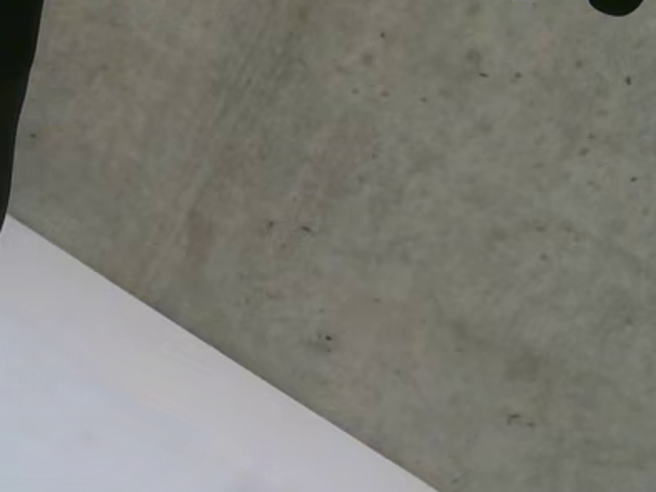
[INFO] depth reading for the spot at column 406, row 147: 67 centimeters
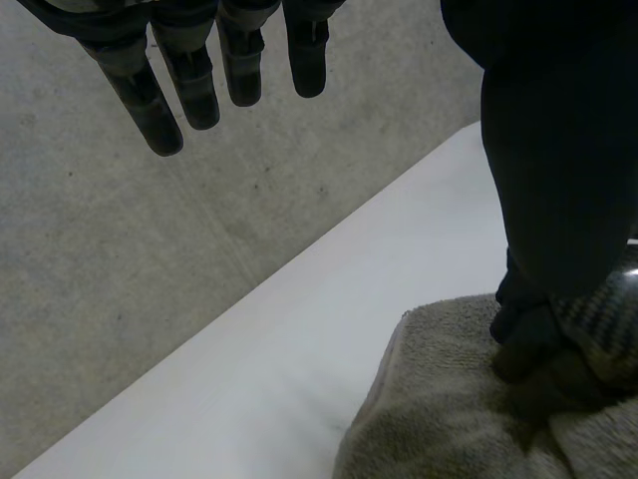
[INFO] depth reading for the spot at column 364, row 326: 43 centimeters
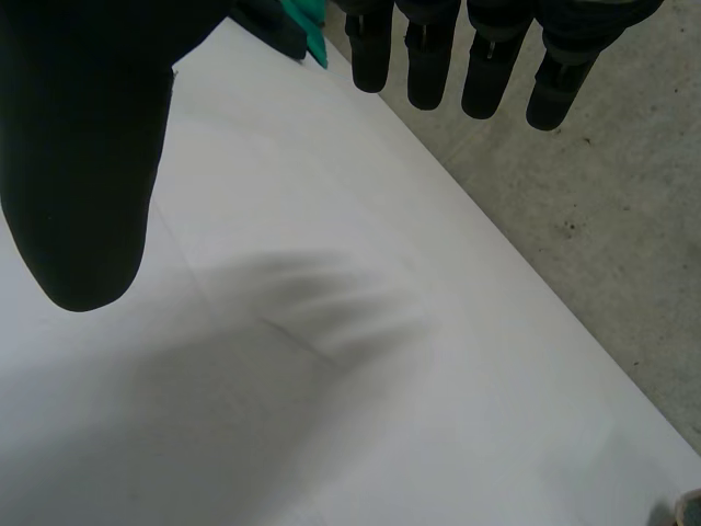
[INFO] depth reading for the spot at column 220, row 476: 15 centimeters
